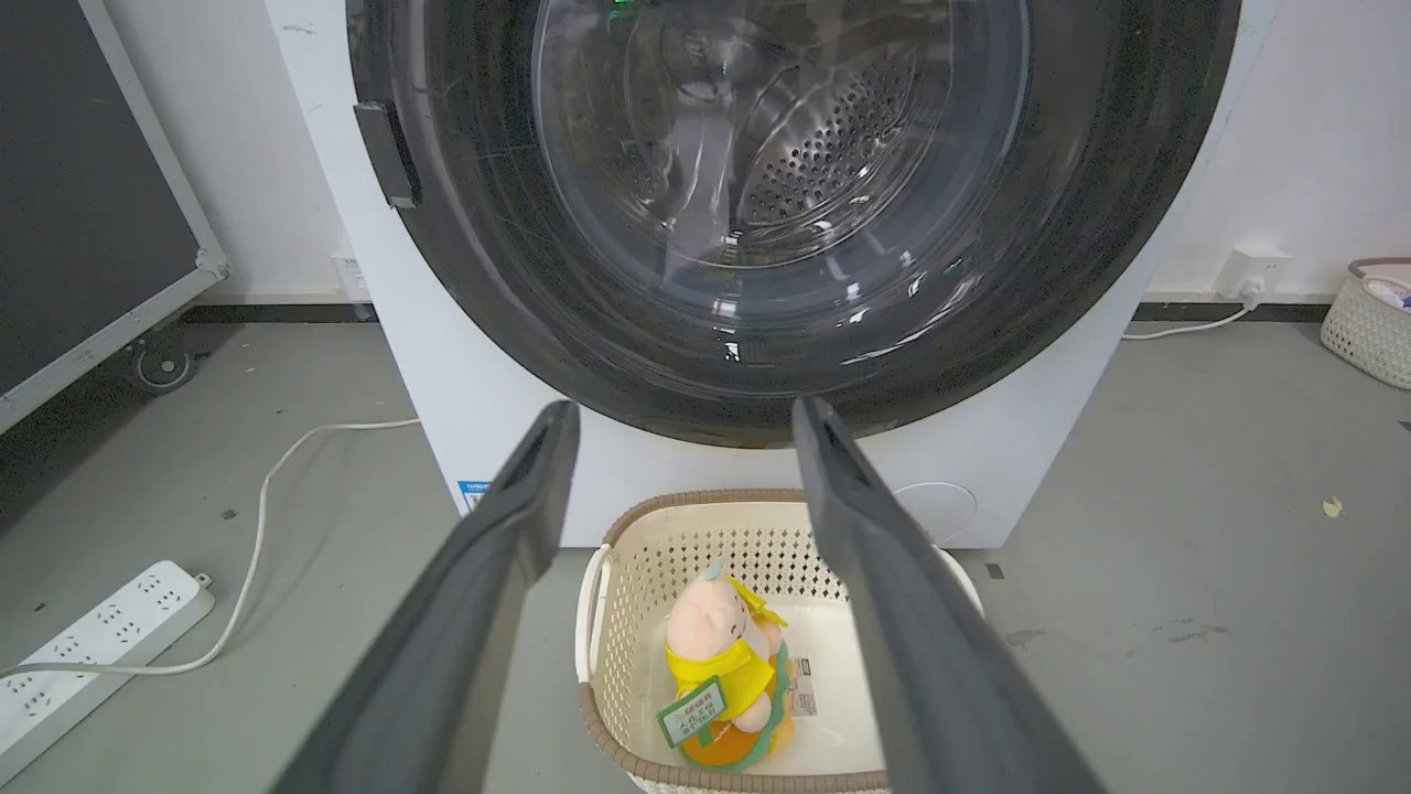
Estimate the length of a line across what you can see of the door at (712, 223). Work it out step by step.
Actual span ≈ 47.4 cm
Edge pixels: (405, 223), (1158, 223)
Apparent span = 1158 − 405 = 753 px
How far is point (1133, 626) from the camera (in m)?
0.565
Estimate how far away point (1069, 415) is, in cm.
48.0
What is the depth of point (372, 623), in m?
0.576
